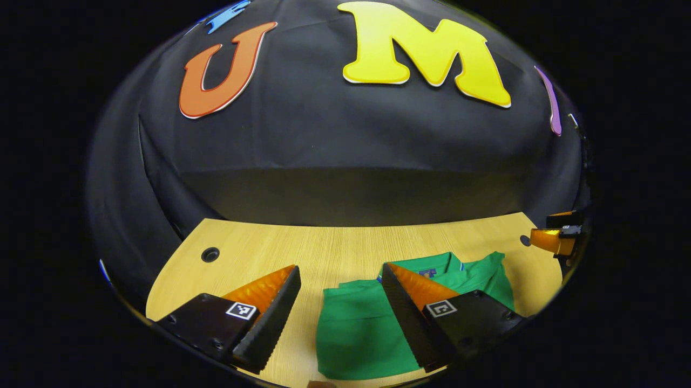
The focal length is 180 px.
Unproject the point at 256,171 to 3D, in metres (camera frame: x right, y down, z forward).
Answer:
(-0.171, -0.058, 0.302)

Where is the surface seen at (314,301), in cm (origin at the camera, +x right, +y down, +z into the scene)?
(-5.3, 21.3, 25.6)

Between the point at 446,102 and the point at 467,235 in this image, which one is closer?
the point at 446,102

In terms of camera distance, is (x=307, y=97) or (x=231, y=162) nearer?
(x=307, y=97)

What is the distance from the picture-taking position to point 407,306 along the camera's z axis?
0.268 ft

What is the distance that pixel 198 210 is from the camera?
1.278 ft

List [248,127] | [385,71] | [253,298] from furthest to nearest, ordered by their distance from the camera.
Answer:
[248,127], [385,71], [253,298]

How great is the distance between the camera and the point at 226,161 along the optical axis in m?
0.289

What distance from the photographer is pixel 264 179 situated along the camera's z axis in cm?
31.1

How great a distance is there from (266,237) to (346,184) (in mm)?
261

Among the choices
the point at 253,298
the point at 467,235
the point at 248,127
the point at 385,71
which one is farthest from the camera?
the point at 467,235

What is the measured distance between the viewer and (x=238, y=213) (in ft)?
1.266

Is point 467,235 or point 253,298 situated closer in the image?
point 253,298

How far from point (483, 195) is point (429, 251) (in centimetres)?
20.9

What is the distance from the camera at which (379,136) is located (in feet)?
0.852

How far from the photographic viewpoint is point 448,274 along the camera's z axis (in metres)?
0.267

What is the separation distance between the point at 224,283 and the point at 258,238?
0.162 metres

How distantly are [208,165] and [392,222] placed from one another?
44.7 cm

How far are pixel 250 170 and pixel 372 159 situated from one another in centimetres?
23.3

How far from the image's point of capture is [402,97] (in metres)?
0.223

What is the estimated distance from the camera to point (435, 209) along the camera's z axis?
349 millimetres

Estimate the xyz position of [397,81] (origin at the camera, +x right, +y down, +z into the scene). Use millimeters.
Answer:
(86, -214, 210)

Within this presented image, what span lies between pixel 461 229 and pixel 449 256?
0.421 feet
